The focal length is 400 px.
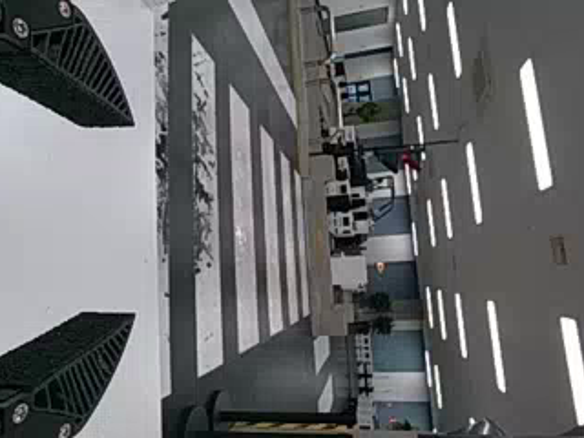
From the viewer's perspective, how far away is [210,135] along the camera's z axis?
2877mm

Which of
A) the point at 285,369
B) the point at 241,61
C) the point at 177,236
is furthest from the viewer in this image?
the point at 285,369

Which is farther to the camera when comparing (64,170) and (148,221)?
(148,221)

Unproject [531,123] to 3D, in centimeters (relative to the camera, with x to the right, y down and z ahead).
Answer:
(230.8, -92.7, 392.5)

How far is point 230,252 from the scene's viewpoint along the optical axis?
3.066m

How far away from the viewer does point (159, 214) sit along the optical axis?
6.805 feet

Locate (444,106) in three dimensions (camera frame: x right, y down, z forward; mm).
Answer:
(2962, -2198, 7882)

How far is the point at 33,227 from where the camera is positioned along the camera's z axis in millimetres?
379

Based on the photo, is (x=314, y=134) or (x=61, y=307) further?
(x=314, y=134)

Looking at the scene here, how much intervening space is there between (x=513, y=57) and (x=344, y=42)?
30.947 ft

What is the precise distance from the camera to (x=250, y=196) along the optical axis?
3714 millimetres

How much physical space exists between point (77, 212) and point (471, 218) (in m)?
6.879

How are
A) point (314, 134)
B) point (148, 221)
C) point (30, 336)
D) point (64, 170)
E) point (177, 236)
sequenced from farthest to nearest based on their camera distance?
point (314, 134)
point (177, 236)
point (148, 221)
point (64, 170)
point (30, 336)

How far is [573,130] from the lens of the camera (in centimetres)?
323.8

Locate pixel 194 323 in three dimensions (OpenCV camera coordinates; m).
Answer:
(-0.589, 0.631, 2.351)

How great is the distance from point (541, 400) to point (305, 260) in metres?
3.407

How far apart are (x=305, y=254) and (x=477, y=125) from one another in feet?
10.413

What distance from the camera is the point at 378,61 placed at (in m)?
13.139

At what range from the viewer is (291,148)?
6019 millimetres

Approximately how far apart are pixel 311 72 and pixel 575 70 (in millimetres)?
4701

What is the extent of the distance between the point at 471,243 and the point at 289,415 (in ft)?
17.241

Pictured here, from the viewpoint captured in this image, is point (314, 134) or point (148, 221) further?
point (314, 134)

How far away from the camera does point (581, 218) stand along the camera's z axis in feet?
10.651
